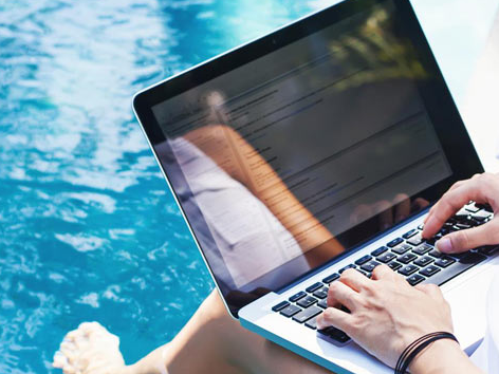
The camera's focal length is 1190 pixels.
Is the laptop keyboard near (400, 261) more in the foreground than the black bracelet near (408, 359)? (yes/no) no
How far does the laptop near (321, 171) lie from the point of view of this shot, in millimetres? 1134 mm
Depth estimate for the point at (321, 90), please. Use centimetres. 112.7 cm
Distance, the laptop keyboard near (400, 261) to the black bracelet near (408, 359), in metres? 0.204 m
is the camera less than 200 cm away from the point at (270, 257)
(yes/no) yes
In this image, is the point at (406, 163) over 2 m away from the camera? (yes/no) no
